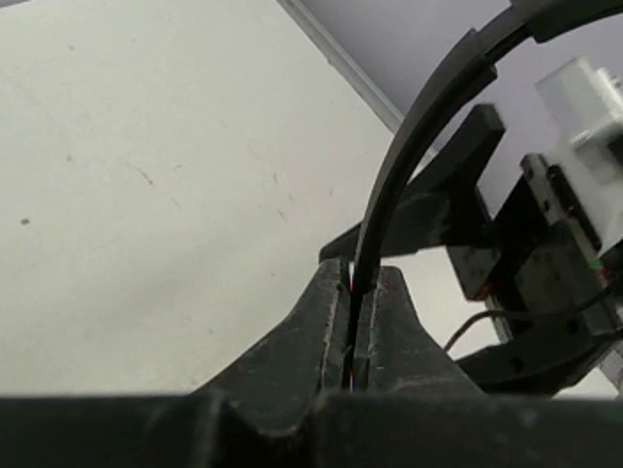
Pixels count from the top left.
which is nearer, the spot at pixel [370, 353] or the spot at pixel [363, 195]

spot at pixel [370, 353]

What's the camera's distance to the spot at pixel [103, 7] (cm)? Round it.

75

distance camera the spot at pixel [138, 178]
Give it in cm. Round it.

67

